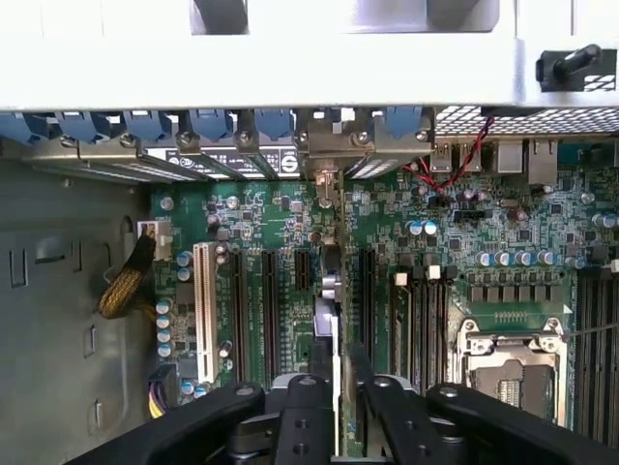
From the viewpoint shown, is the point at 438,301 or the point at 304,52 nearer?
the point at 304,52

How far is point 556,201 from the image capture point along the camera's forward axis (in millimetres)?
243

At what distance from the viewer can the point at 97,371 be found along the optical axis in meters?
0.190

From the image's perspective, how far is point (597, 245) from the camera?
242 millimetres

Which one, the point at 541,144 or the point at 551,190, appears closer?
the point at 541,144

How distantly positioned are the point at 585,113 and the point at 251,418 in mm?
179

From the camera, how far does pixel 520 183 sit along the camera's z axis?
22.2 centimetres

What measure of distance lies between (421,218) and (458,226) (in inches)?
0.97

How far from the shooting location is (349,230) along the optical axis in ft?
0.792

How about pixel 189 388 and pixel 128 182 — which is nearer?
pixel 128 182

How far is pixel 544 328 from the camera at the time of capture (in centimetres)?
24.9

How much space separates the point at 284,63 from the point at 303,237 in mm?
159

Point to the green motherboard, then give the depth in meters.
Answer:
(262,224), 0.241 meters

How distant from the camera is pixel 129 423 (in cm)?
22.1

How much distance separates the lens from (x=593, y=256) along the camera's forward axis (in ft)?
0.793

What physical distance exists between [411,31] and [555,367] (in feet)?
0.792

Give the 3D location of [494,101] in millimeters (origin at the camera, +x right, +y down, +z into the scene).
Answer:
(44, -32, 91)

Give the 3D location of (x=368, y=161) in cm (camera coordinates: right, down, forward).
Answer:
(2.3, -2.9, 14.8)
